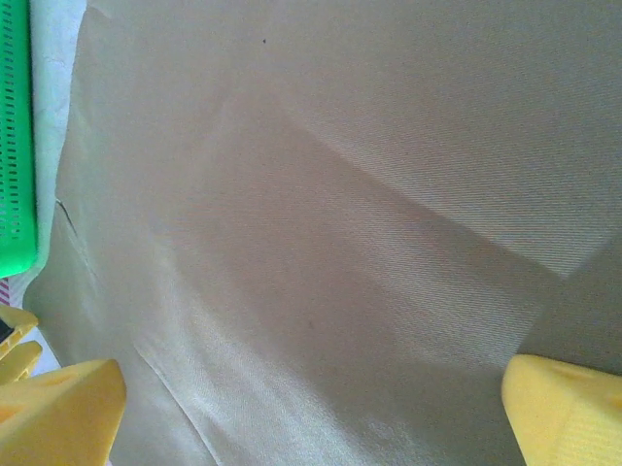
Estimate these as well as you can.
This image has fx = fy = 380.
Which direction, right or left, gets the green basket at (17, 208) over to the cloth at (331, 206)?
right

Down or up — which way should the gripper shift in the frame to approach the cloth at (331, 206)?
up

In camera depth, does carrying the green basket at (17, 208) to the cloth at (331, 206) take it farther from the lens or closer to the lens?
closer

